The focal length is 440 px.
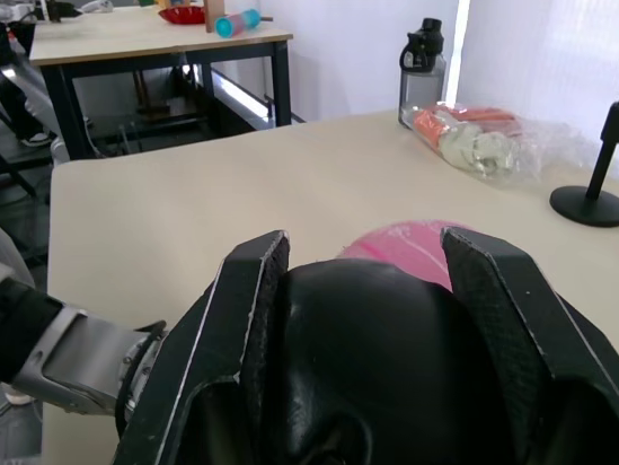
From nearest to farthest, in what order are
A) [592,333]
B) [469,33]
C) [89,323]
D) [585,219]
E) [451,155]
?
[592,333]
[89,323]
[585,219]
[451,155]
[469,33]

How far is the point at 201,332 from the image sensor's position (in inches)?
2.53

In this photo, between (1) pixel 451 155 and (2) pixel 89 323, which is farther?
(1) pixel 451 155

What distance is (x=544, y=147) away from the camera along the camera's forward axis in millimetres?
644

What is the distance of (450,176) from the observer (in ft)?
2.312

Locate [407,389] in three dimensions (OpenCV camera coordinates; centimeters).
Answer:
(1.5, 2.3, 6.5)

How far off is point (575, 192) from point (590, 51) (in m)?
0.310

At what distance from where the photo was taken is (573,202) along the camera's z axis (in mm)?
606

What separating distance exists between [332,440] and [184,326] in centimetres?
2.7

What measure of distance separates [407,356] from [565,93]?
0.924 meters

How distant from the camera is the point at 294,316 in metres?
0.074

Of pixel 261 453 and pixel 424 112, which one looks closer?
pixel 261 453

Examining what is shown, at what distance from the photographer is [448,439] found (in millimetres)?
62

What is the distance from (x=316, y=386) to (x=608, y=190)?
74.6 centimetres

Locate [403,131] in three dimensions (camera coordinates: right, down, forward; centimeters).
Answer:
(19.0, -20.5, 87.7)

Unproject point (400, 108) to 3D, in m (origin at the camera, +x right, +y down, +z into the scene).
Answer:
(0.188, -0.254, 0.887)

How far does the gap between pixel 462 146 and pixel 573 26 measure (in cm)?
33.4

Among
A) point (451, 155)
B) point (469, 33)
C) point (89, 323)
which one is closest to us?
point (89, 323)

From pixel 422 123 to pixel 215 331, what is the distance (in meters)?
0.775

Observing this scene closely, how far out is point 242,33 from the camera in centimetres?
157.0

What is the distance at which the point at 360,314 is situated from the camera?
7.4 cm

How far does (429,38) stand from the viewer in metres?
0.799

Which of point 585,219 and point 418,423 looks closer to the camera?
point 418,423
